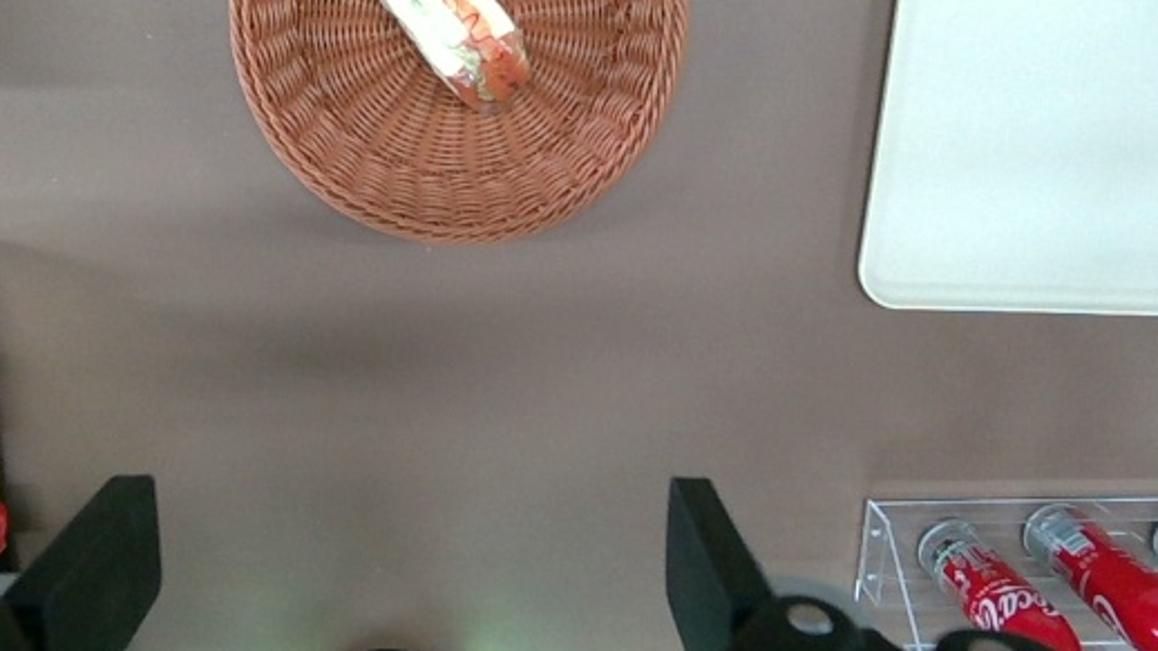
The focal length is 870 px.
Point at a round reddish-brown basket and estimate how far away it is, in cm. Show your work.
Location: (580, 124)
Endpoints: (229, 10), (687, 10)
Span in pixels = 687 - 229 = 458 px
Physical span ≈ 29.2 cm
Depth = focal length × physical span / span in pixels = 870 × 29.2 / 458 = 55.5 cm
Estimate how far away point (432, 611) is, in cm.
72.1
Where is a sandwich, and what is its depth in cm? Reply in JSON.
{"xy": [439, 1], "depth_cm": 50.9}
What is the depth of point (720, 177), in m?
0.636
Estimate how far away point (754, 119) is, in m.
0.626
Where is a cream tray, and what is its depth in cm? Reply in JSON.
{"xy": [1038, 124], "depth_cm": 62.7}
